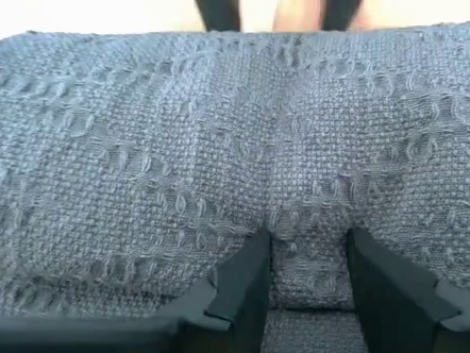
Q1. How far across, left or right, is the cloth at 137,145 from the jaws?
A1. left: 2.2 inches

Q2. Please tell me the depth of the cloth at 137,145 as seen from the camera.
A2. 4.3 inches

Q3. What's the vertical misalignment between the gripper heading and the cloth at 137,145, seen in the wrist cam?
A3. up: 1.3 inches

